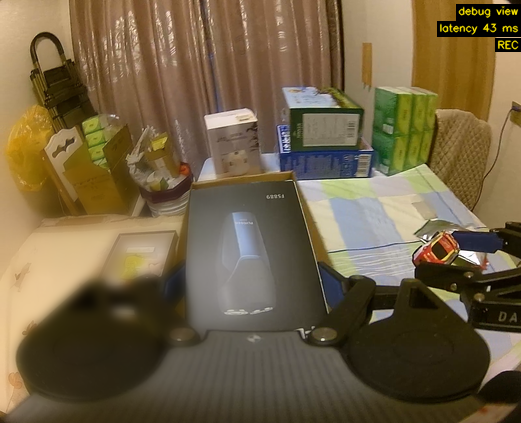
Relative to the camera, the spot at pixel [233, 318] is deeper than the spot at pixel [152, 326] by 0.052 metres.
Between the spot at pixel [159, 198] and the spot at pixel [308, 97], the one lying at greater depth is the spot at pixel [159, 198].
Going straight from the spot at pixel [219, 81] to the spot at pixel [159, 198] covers 0.833 metres.
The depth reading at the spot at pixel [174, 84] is 1.430 metres.
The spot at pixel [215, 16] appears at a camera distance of 1.138 metres.
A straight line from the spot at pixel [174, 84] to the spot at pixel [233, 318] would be 1.664 metres long.
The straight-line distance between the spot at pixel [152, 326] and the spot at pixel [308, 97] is 0.699 metres.
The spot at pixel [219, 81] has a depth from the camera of 1.394 metres.
